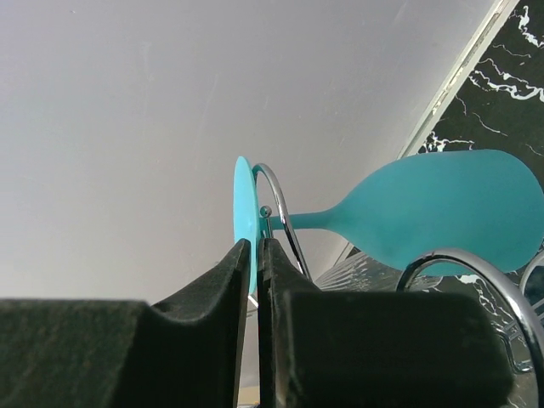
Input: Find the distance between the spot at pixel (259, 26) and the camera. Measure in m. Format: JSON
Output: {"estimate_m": 0.344}
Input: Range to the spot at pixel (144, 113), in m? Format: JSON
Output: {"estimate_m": 0.369}
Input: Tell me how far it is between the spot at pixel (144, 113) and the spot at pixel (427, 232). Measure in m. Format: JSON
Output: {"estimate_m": 0.320}
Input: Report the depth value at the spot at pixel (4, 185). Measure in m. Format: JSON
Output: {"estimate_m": 0.372}
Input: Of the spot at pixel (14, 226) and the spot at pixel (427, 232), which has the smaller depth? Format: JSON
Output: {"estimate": "spot at pixel (427, 232)"}
